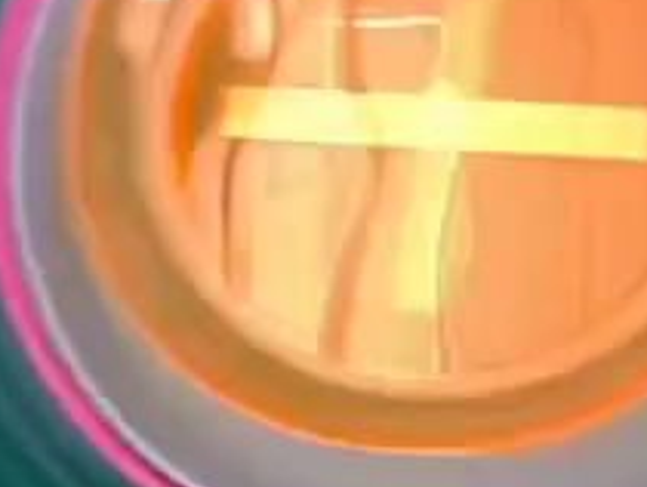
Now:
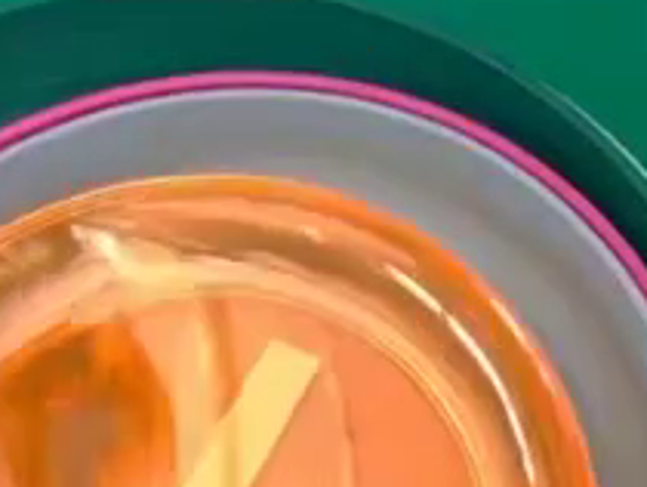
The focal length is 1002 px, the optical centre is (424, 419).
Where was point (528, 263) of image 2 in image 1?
out of view
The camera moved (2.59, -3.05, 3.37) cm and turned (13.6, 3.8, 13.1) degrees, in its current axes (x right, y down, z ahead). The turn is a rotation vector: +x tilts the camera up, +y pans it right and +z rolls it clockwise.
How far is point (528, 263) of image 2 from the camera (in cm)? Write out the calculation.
In image 1: out of view, so can't triangulate
Depth ≈ 19.0 cm
